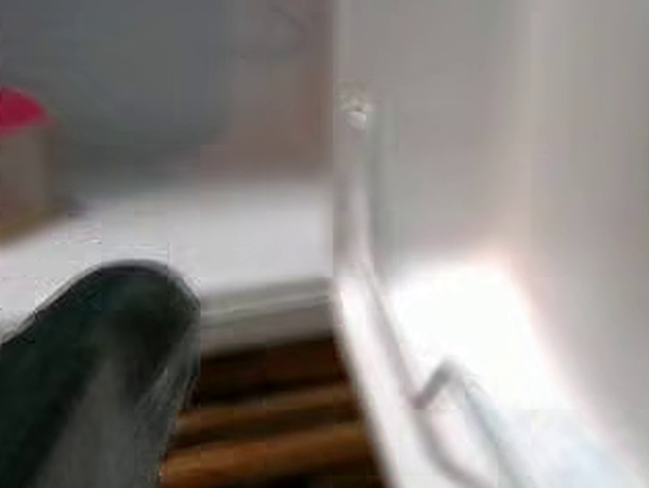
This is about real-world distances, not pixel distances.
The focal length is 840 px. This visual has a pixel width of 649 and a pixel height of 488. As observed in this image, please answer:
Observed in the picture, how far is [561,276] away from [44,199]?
285 mm

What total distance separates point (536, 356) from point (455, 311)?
3.9 cm

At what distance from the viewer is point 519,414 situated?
0.26 metres

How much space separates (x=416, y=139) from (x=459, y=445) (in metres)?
0.12

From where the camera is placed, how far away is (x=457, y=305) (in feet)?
1.03

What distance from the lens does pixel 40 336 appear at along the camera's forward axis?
0.08 m

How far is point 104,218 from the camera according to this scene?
1.544 ft

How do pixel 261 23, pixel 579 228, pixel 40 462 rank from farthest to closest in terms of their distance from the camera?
1. pixel 261 23
2. pixel 579 228
3. pixel 40 462

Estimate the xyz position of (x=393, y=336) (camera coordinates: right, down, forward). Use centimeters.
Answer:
(2.5, 3.3, 29.7)

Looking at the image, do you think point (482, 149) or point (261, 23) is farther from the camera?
point (261, 23)

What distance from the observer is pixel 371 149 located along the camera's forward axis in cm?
31.4

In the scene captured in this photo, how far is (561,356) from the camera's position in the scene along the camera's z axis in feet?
0.90

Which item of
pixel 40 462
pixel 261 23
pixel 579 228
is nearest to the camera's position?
pixel 40 462

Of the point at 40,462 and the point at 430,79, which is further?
the point at 430,79

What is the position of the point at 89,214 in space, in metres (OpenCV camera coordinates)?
(-0.128, -0.017, 0.476)

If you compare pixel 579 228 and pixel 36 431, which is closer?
pixel 36 431

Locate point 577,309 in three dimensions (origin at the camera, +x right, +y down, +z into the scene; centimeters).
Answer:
(8.4, 2.2, 27.1)

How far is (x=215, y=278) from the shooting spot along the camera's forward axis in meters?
0.41

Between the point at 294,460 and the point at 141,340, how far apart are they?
29.8 cm

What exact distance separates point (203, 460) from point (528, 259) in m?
0.16

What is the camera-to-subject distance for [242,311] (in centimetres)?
40.8

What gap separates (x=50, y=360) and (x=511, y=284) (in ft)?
0.85

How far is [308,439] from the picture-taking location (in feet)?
1.23
